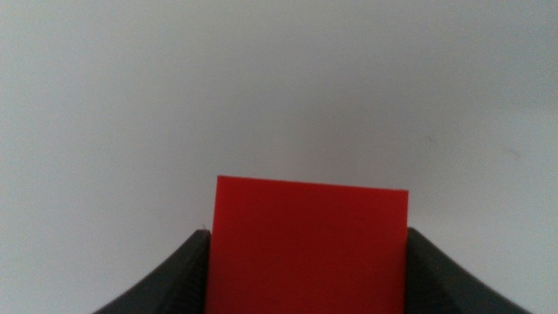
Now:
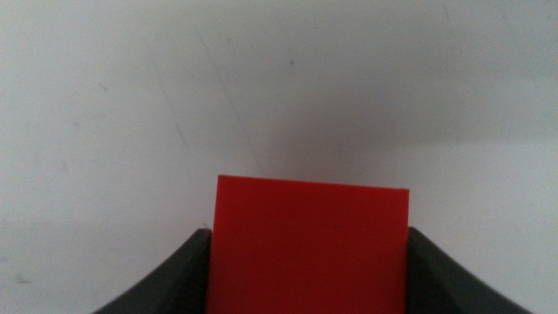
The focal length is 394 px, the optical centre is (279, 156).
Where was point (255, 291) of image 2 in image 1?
moved
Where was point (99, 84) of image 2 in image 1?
out of view
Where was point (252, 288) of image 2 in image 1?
moved
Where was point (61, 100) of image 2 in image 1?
out of view
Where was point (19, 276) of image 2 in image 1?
out of view
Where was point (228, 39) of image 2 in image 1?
out of view
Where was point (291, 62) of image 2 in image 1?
out of view
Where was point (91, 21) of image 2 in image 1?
out of view
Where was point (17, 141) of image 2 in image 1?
out of view
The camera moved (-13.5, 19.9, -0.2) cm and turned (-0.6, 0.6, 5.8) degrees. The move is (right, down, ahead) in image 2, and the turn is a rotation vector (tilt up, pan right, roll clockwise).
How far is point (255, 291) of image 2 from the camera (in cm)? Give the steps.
Match in image 1: it moved, so can't triangulate
Estimated depth ~ 10.6 cm
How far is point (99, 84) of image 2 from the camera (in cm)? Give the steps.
Match in image 1: out of view, so can't triangulate
Estimated depth ~ 17.3 cm
